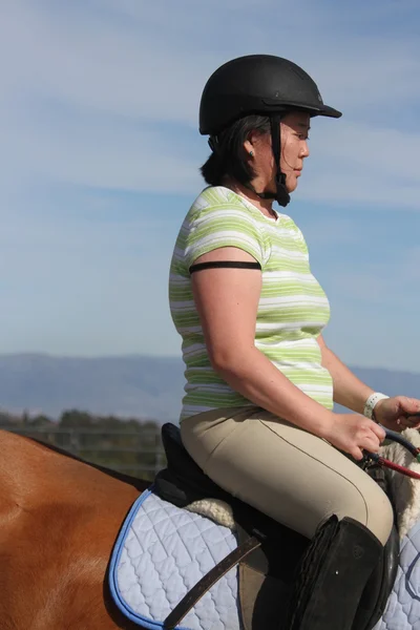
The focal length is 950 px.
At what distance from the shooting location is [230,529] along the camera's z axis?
3.26 m

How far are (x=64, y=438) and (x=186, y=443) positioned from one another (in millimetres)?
14669

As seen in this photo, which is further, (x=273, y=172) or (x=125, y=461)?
(x=125, y=461)

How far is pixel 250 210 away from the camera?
3383mm

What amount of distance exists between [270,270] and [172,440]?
2.45 ft

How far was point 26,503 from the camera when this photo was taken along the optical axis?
3475 millimetres

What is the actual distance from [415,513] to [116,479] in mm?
1166

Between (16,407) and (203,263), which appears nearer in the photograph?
(203,263)

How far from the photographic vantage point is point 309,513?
308 cm

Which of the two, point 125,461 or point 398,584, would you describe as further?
point 125,461

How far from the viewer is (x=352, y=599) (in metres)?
2.98

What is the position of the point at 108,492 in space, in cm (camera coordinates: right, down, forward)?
(-38, 66, 353)

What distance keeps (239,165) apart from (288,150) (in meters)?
0.19

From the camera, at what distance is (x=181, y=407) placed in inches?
137

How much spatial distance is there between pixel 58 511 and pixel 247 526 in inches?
27.4

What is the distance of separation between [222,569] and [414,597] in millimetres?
627

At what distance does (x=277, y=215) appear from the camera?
143 inches

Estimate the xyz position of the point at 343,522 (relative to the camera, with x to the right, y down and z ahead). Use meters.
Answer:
(0.42, 0.65, 2.99)

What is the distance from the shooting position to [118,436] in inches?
790

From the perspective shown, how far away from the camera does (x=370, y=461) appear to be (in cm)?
339

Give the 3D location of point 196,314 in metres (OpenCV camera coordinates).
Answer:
(-0.05, 0.00, 3.31)
